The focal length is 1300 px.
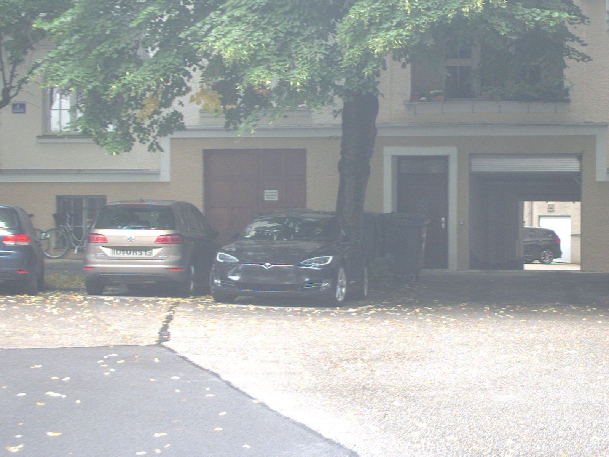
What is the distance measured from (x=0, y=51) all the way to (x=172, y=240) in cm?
700

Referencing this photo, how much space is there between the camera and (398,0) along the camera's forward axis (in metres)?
16.7

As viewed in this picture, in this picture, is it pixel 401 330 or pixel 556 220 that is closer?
pixel 401 330

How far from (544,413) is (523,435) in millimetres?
974

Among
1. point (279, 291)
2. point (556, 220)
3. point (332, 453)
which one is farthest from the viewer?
point (556, 220)

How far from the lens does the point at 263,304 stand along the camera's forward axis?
19348 millimetres

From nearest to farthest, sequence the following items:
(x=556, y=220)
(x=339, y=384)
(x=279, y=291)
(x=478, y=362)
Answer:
1. (x=339, y=384)
2. (x=478, y=362)
3. (x=279, y=291)
4. (x=556, y=220)

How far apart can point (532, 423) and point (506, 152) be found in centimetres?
2054

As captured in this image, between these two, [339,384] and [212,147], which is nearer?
[339,384]

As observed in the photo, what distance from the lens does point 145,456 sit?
7741mm

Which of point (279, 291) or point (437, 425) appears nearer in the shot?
point (437, 425)

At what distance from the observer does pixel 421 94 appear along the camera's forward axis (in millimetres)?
29477

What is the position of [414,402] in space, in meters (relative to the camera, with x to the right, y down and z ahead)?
(0.82, 1.28, 9.71)

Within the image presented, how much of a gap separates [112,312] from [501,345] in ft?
18.9

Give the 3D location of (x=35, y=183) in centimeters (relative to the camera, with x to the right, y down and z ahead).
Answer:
(-640, -107, 3113)

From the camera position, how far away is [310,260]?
18.7 metres

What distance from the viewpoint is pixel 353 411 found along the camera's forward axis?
9232mm

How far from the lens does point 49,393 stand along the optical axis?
33.3 ft

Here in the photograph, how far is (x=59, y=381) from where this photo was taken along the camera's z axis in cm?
1054

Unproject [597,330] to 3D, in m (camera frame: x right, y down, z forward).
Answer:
(3.48, 1.20, 15.44)

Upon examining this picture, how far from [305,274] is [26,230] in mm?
4751

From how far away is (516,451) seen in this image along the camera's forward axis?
7.85 meters

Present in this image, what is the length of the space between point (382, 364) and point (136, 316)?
17.7 feet
